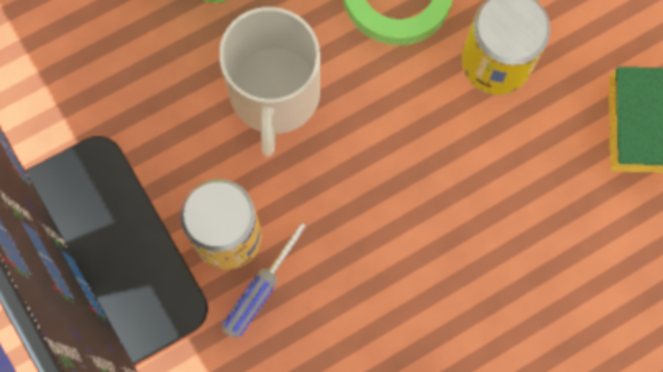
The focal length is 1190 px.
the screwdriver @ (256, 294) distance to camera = 116.5 cm.
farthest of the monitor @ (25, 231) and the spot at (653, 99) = The spot at (653, 99).
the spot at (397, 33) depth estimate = 121.9 cm.
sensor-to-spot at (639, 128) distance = 118.5 cm.
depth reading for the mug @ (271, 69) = 123.1 cm.
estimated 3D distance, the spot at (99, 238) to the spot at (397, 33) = 35.9 cm.
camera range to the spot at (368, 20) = 122.2 cm.
